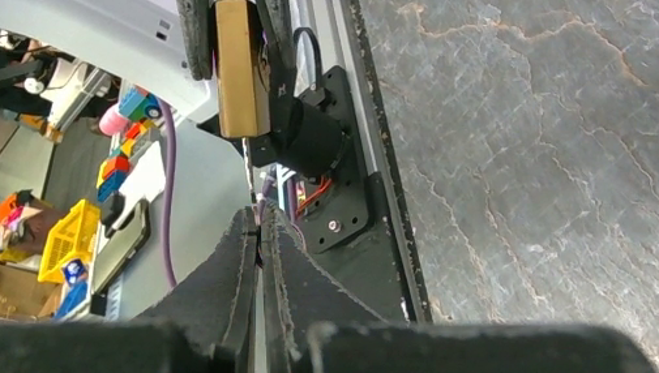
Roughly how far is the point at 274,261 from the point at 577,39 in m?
0.37

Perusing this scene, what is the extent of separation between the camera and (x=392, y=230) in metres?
0.47

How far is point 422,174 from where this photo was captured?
466 millimetres

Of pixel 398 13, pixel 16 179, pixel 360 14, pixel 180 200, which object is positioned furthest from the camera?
pixel 16 179

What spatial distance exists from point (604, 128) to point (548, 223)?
0.07m

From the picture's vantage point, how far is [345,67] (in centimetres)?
59.5

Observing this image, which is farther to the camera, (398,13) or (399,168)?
(398,13)

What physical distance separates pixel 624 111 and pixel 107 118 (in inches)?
34.87

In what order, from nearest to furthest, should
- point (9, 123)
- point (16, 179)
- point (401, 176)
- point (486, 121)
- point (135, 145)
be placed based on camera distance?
point (486, 121), point (401, 176), point (135, 145), point (16, 179), point (9, 123)

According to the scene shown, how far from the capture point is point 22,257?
329.4 cm

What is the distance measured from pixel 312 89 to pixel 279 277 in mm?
521

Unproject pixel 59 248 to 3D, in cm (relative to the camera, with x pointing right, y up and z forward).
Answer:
(-145.0, -33.5, 290.6)

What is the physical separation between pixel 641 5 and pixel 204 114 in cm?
31.3

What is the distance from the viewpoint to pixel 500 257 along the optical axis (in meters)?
0.39

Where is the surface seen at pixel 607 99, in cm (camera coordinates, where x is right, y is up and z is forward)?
(17.6, 5.6, 37.7)

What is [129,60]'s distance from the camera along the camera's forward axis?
1.281 feet

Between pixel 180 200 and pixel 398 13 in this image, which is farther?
pixel 180 200

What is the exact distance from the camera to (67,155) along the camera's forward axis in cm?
422.2

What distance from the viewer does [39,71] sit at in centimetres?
122.7

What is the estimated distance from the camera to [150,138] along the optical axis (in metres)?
0.86

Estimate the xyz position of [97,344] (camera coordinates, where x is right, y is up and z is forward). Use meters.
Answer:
(-0.014, -0.009, 0.033)

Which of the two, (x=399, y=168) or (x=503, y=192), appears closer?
(x=503, y=192)

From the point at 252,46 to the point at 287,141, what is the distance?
1.219 feet
